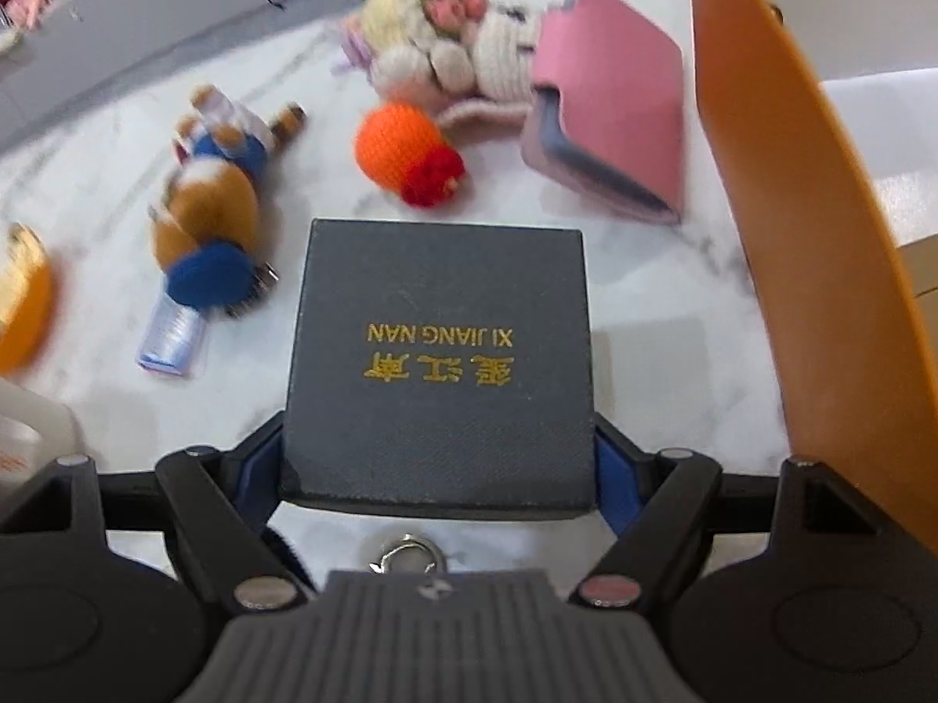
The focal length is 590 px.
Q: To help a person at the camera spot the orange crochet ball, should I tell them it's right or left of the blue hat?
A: Right
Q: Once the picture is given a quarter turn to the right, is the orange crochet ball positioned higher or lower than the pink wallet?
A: Higher
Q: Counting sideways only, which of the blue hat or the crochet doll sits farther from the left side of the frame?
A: The crochet doll
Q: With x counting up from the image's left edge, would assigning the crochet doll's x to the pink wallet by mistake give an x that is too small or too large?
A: Too small
